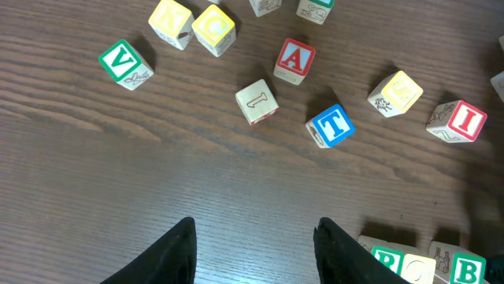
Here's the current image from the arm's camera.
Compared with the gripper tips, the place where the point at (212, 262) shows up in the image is lower.
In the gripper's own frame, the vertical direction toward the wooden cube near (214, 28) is up.
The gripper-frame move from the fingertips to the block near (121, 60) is 12 centimetres to the left, 4 centimetres up and 17 centimetres forward.
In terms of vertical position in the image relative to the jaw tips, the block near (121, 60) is further up.
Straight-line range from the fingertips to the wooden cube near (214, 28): 20 centimetres.
